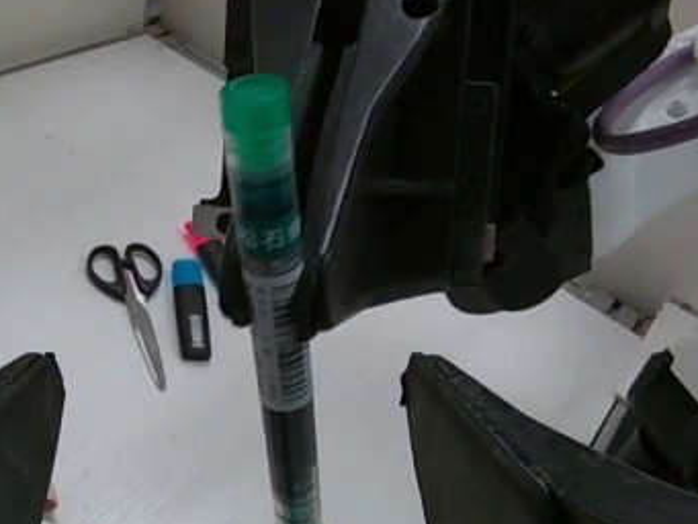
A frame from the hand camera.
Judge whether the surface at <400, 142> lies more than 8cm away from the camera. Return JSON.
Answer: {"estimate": true}
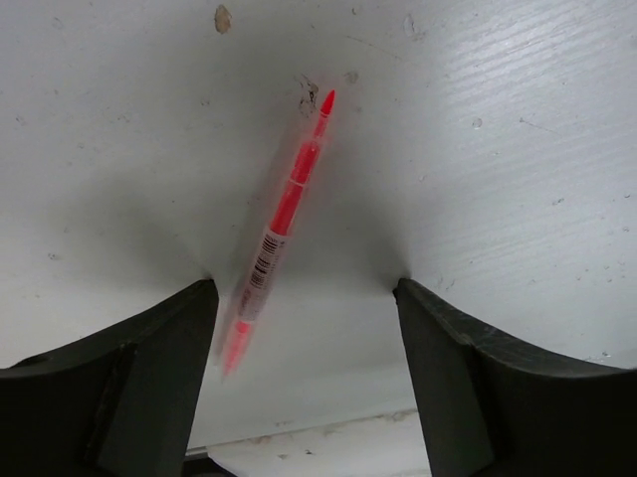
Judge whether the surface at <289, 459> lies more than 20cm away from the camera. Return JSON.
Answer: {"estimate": true}
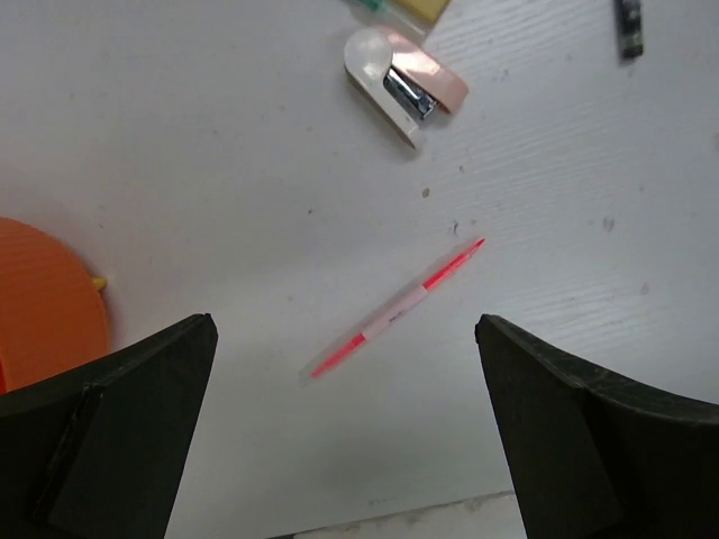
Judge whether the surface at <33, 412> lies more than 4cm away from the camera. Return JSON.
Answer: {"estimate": true}
